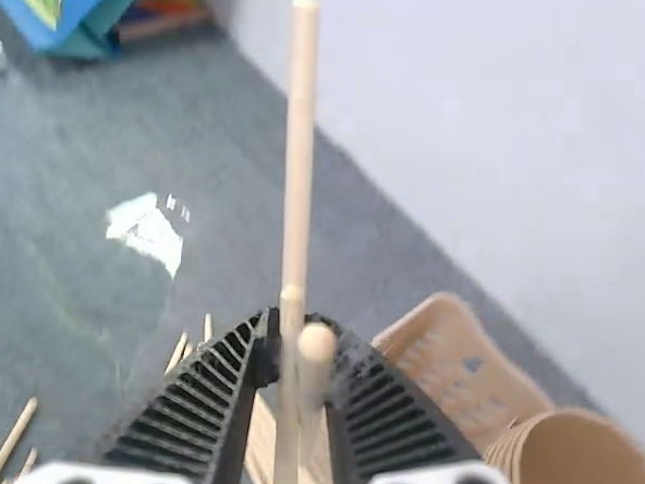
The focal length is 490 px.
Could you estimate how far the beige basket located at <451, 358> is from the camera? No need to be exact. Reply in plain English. I'd estimate 29 cm.
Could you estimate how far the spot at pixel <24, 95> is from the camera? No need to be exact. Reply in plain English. I'd estimate 46 cm.
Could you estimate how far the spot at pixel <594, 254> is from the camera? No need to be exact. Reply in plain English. I'd estimate 39 cm.
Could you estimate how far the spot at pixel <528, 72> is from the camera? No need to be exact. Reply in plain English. I'd estimate 36 cm.
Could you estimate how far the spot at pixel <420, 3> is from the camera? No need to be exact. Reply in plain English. I'd estimate 38 cm.
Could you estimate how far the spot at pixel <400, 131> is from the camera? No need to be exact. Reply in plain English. I'd estimate 46 cm.
